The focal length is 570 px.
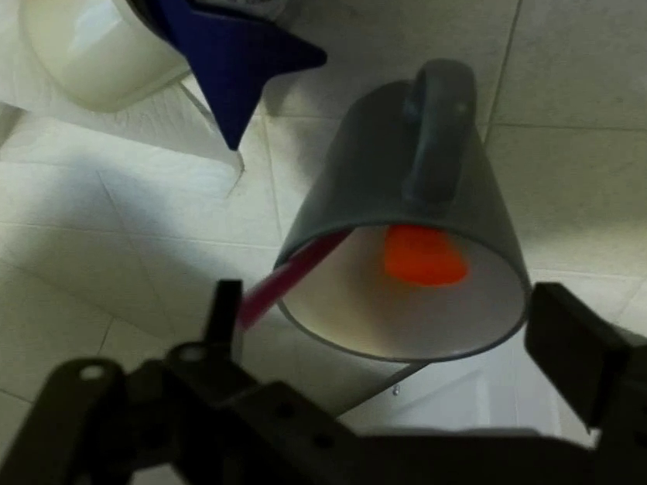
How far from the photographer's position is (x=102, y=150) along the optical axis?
0.316 meters

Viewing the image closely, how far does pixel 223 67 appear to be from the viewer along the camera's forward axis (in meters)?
0.196

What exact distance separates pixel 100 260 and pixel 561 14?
330mm

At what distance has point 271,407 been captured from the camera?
0.303ft

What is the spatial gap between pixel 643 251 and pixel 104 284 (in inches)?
14.46

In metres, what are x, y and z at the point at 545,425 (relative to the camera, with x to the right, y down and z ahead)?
(0.116, 0.097, 0.310)

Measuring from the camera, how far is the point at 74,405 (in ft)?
0.315

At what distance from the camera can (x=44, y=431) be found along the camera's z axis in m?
0.089

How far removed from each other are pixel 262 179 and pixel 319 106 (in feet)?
0.206

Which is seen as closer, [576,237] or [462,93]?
[462,93]

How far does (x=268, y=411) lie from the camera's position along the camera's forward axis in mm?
91

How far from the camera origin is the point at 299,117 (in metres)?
0.282

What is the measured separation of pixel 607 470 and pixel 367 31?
0.660 ft

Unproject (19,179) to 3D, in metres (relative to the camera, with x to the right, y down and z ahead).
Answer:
(-0.193, -0.040, 0.348)

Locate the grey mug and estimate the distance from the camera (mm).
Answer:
(374,190), 193 mm

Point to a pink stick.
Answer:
[296, 278]

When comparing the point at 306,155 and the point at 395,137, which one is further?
the point at 306,155

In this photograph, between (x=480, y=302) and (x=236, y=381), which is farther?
(x=480, y=302)

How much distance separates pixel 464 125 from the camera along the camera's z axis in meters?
0.170
